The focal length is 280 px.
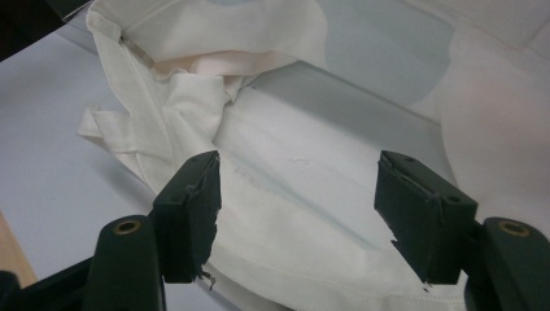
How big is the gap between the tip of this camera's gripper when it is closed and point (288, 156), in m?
0.119

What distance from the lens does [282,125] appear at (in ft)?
0.821

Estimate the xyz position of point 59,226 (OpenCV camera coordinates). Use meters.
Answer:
(-0.184, 0.061, 0.239)

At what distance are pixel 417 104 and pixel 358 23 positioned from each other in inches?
2.95

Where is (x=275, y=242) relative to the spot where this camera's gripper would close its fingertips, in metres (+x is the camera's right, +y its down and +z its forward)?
(-0.008, 0.045, 0.051)

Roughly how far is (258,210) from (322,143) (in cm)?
8.9

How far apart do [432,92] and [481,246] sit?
0.549 feet

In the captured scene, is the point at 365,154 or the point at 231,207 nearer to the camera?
the point at 231,207

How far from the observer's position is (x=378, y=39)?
209mm

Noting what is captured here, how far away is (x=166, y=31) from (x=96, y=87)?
0.489ft

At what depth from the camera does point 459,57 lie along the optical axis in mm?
173

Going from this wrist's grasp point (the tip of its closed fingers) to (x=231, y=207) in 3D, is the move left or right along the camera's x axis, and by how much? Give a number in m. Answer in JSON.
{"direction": "left", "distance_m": 0.035}

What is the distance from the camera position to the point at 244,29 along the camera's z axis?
0.231 m

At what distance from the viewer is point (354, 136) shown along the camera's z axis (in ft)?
0.756

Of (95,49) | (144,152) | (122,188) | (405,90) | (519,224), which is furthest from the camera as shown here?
(95,49)

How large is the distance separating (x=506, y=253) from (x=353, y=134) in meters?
0.180

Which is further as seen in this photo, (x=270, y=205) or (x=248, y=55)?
(x=248, y=55)

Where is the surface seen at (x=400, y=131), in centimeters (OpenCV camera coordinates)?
(10.1, -1.9, 22.5)

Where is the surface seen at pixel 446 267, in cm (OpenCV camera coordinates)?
(4.4, 2.9, 7.2)

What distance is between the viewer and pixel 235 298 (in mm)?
184

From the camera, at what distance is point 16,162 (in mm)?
285

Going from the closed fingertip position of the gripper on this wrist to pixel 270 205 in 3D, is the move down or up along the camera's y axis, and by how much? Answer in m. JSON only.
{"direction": "down", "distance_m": 0.025}

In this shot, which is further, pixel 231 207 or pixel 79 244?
pixel 79 244

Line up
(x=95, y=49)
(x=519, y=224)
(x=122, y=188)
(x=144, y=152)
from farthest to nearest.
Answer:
(x=95, y=49) → (x=122, y=188) → (x=144, y=152) → (x=519, y=224)

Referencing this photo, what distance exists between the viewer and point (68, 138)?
0.958ft

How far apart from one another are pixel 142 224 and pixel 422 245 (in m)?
0.072

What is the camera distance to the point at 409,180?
81 mm
